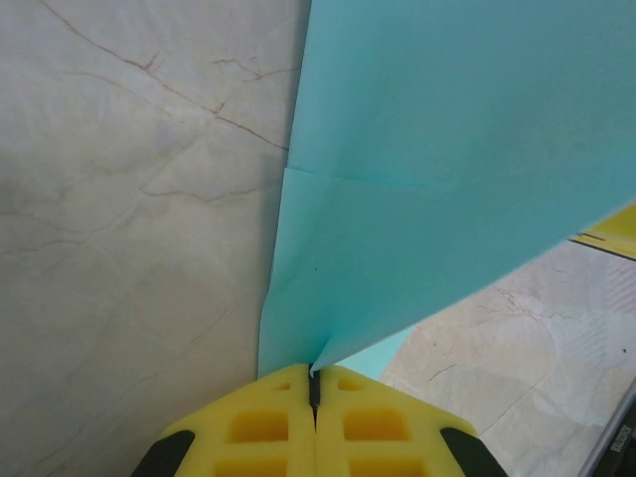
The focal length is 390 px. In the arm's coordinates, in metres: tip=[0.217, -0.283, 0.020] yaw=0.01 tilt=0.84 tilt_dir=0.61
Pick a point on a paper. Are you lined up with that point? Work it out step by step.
Paper: pixel (448, 169)
Spot straight below the gripper: (301, 381)
Gap right in the image ≈ 0.014 m
Gap up in the image ≈ 0.050 m
Image right, in the arm's axes = (cos(yaw), sin(yaw)) = (cos(0.01), sin(0.01)) = (1.000, 0.010)
Image up, in the arm's axes = (-sin(yaw), cos(yaw)) = (-0.010, 1.000)
Move = gap right · image right + gap up · image up = 0.014 · (1.000, 0.010) + 0.050 · (-0.010, 1.000) = (0.013, 0.050) m
Target = tip + move = (0.217, -0.283) + (0.013, 0.050) = (0.230, -0.233) m
Length of the move = √(0.013² + 0.050²) = 0.052 m
Lined up (within 0.02 m)? 0.052 ≥ 0.02, so no
